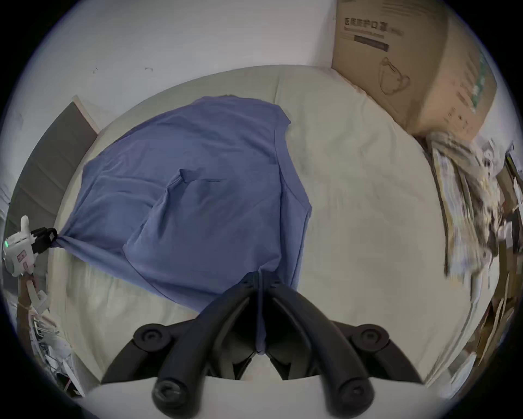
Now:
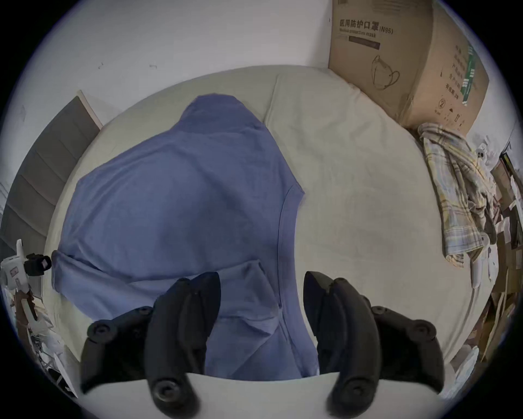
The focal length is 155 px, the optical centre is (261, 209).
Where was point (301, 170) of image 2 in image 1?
[306, 186]
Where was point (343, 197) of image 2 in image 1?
[349, 217]
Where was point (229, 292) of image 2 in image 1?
hidden
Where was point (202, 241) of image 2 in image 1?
[203, 263]
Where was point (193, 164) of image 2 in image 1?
[192, 178]
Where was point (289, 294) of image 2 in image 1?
hidden
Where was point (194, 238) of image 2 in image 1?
[194, 260]
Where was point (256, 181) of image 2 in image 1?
[258, 199]
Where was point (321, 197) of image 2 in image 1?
[326, 217]
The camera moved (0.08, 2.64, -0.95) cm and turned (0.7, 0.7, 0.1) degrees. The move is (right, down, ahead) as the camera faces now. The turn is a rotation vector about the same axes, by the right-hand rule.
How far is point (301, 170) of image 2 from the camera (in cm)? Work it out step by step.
Same point in image 1: (306, 186)
Lens distortion: small
Corrected for the turn = (306, 186) rotated by (-0.7, -0.7, -0.1) degrees = (304, 188)
Disparity in y = 188 - 170 = 18 px
Pixels from centre = 188 - 209 = -21 px
Depth = (focal length × move down - pixels from centre × move ahead) / disparity = (155 × 2.64 - (-21) × (-0.95)) / 18 = (409.2 - 19.95) / 18 = 389.25 / 18 = 21.6 cm
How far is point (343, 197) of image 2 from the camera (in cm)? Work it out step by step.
Same point in image 1: (349, 217)
Lens distortion: too large to triangulate
Depth ≈ 18.3 cm
